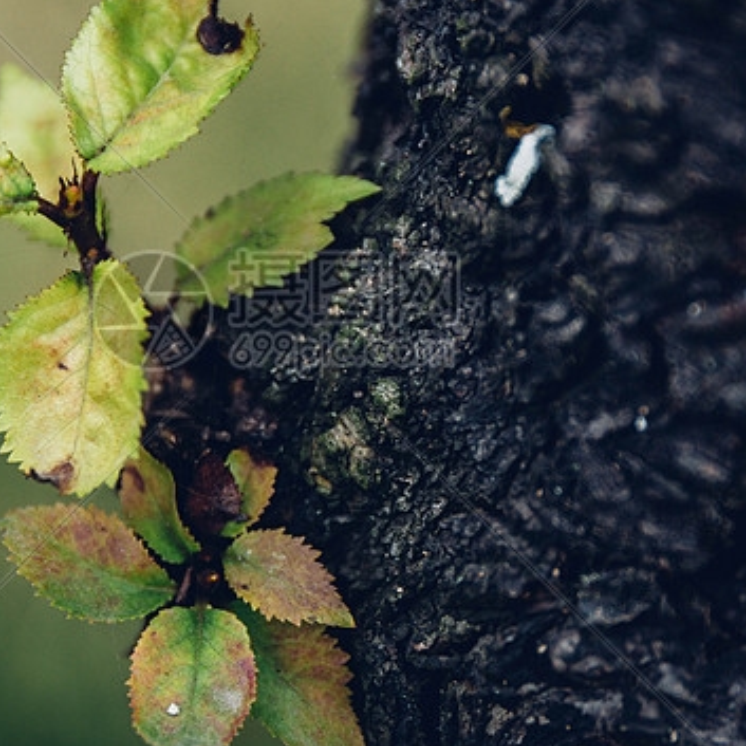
Length of the reddish leaf @ (85, 563)?
=> close to 0.029 meters
I'm about to grab the reddish leaf @ (85, 563). How wide is it?
=> That'd be about 0.017 meters.
What is the true 3D distance from the reddish leaf @ (85, 563) to the green sprout @ (100, 353)?
=> The distance is about 0.035 meters.
